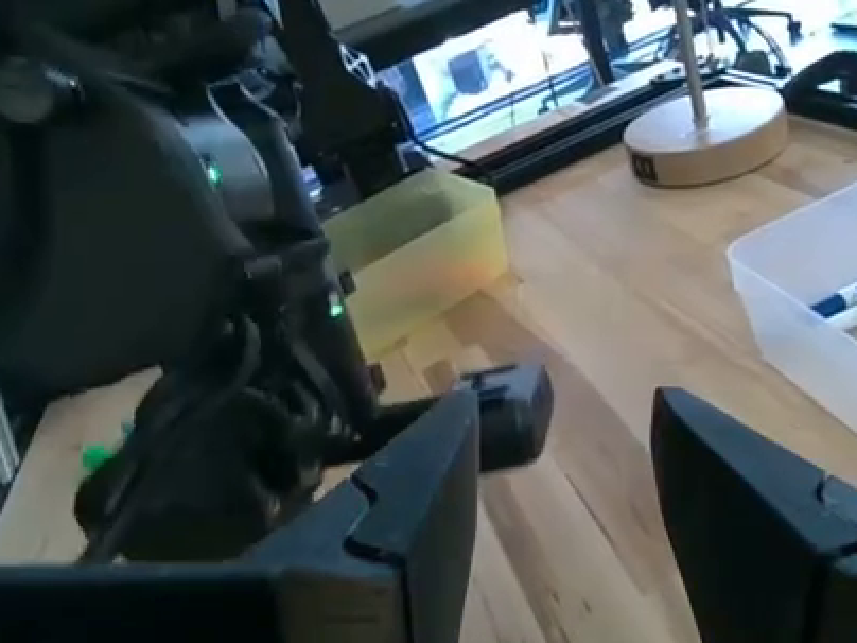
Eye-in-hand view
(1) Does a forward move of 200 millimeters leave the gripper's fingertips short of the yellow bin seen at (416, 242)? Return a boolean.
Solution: True
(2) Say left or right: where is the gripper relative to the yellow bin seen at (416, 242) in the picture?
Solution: Right
